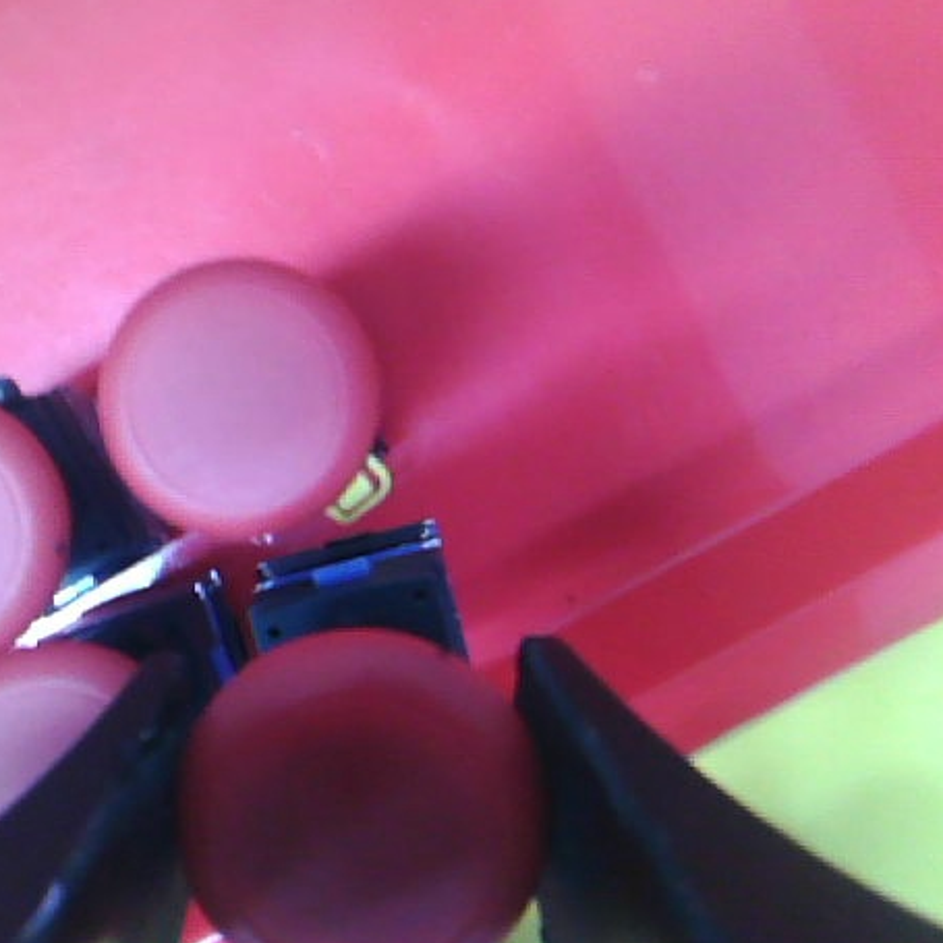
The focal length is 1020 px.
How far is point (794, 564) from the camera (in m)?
0.19
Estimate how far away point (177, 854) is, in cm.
9.6
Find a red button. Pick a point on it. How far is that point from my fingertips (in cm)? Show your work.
Where the fingertips would meet: pixel (372, 728), depth ~ 11.7 cm
Red button: pixel (363, 803), depth ~ 9.4 cm
Forward = object depth - fingertip depth = 9.4 - 11.7 = -2.3 cm
Right of the fingertips ~ -0.1 cm
Down from the fingertips ~ 0.1 cm
Distance = sqrt(forward**2 + right**2 + down**2) = sqrt((-2.3)**2 + (-0.1)**2 + 0.1**2) = 2.3 cm
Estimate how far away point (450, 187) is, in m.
0.21
